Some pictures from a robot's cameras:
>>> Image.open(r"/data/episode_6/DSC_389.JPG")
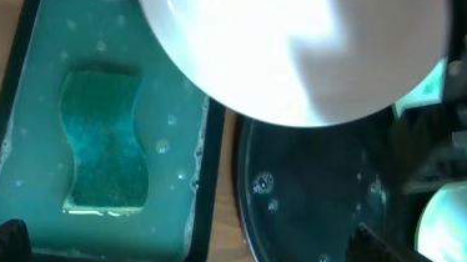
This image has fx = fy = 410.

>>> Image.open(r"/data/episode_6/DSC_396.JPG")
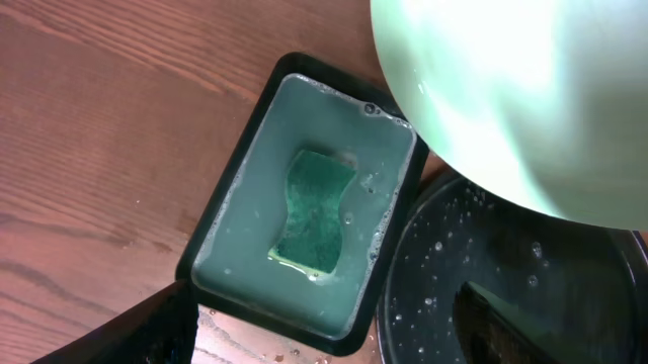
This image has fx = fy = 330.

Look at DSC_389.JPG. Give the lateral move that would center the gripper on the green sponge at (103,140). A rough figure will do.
Best guess: 7 cm to the left.
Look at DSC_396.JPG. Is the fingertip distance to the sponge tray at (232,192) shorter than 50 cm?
yes
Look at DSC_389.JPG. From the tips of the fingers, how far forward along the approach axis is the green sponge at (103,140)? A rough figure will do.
Approximately 22 cm.
